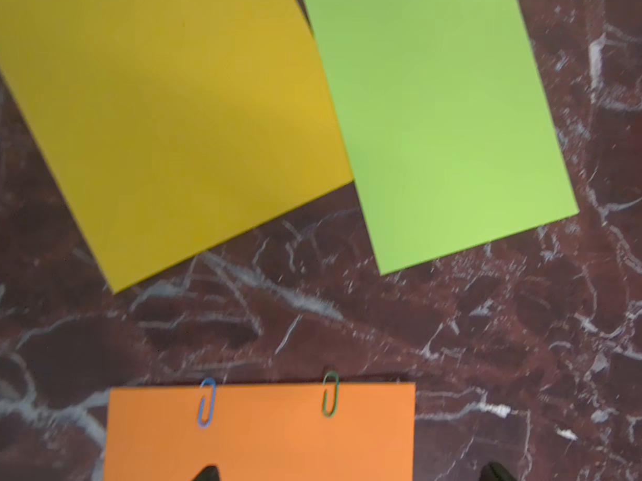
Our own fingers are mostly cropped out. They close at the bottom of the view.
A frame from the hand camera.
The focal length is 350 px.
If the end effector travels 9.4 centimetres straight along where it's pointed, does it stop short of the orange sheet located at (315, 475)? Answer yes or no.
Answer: No.
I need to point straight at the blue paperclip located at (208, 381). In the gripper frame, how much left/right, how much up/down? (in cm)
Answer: 7 centimetres left and 3 centimetres down.
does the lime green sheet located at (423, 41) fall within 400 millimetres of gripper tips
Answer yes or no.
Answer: Yes.
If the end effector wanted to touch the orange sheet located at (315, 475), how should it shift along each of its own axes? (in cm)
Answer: 2 centimetres left, 8 centimetres down and 6 centimetres forward.
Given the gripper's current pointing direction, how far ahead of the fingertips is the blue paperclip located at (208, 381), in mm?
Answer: Roughly 69 millimetres.
